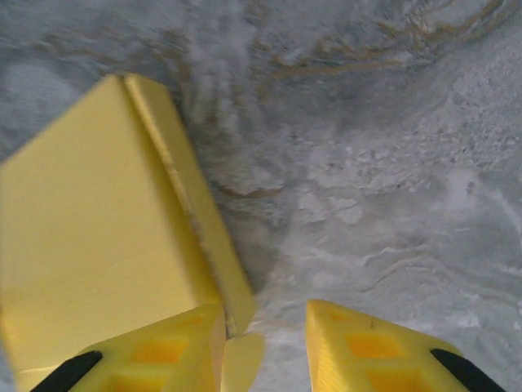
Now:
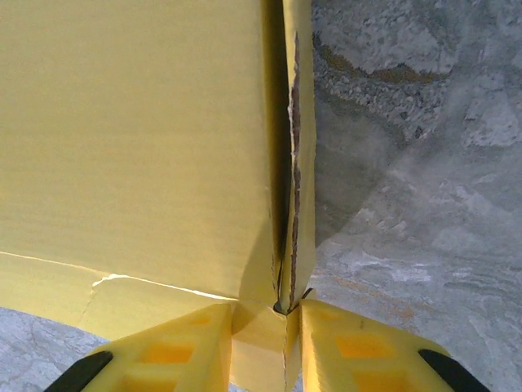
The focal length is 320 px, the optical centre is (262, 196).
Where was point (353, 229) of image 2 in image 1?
[267, 286]
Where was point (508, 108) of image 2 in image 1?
[316, 199]
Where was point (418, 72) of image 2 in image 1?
[267, 190]
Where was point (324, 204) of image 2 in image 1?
[247, 273]
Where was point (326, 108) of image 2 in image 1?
[231, 217]
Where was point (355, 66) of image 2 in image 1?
[238, 193]
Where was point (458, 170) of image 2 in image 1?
[307, 238]
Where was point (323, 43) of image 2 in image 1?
[219, 184]
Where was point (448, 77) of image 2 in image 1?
[282, 190]
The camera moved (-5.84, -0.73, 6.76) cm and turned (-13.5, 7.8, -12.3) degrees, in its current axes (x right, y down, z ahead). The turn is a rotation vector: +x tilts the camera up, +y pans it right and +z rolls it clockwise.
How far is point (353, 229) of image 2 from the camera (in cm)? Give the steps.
Same point in image 1: (267, 286)
Lens distortion: small
With the camera's turn undone = (267, 286) rotated by (13.5, -7.8, 12.3) degrees = (213, 204)
Disparity in x = 213 - 353 = -140 px
Pixels from centre = 213 - 262 = -49 px
Depth = (focal length * move right - pixels from centre * move ahead) / disparity = (320 * (-5.84) - (-49) * 6.76) / (-140) = (-1868.8 - (-331.24)) / (-140) = -1537.56 / (-140) = 11.0 cm
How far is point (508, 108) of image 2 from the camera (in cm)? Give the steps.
Same point in image 1: (316, 199)
Lens distortion: small
With the camera's turn undone = (316, 199) rotated by (13.5, -7.8, 12.3) degrees = (279, 130)
Disparity in x = 279 - 508 = -229 px
Pixels from centre = 279 - 262 = 17 px
Depth = (focal length * move right - pixels from centre * move ahead) / disparity = (320 * (-5.84) - 17 * 6.76) / (-229) = (-1868.8 - 114.92) / (-229) = -1983.72 / (-229) = 8.7 cm
